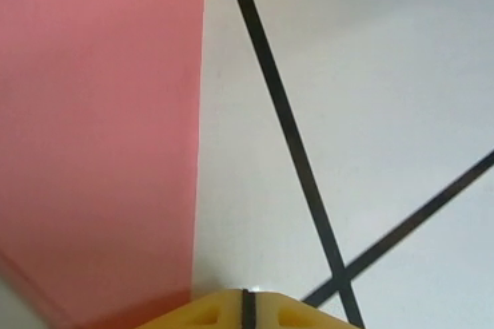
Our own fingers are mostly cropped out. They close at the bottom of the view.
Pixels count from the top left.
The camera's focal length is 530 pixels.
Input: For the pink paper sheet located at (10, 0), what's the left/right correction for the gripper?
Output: 3.6 cm left
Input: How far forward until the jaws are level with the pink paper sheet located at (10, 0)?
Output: around 1.0 cm
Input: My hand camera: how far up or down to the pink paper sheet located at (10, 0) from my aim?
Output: 5.4 cm up
